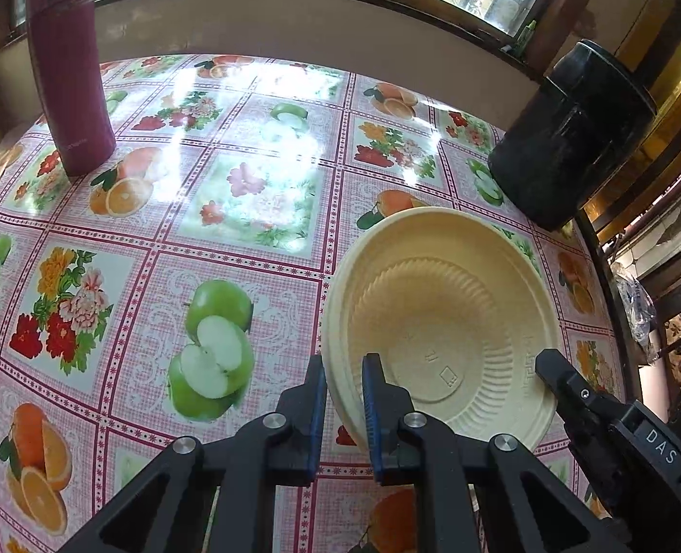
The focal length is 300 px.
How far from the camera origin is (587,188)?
0.850 feet

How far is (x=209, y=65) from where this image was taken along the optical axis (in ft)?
1.04

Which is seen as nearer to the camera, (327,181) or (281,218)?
(281,218)

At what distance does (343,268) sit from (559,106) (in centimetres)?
32.4

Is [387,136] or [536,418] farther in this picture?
[387,136]

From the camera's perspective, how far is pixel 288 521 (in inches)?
4.68

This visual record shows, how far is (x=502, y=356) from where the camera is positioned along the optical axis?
0.16 m

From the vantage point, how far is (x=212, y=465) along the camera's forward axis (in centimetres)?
6.1

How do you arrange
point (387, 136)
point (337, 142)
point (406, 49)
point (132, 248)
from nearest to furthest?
point (132, 248), point (337, 142), point (387, 136), point (406, 49)

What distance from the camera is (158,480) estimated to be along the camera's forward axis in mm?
49

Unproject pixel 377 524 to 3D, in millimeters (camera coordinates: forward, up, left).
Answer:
(127, -143, -21)

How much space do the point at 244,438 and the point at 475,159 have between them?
40.6 cm

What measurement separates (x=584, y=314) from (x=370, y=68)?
99.0cm

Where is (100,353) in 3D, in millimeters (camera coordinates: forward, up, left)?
(135, -46, 148)

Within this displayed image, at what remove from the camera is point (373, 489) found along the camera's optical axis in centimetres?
13.9

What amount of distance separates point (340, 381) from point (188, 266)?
0.446 ft

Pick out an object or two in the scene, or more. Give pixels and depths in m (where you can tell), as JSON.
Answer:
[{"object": "glossy fruit-patterned table", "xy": [174, 239], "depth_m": 0.187}, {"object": "maroon flask", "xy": [70, 70]}, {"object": "cream bowl", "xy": [447, 317], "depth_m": 0.170}]

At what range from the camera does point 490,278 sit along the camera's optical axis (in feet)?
0.54
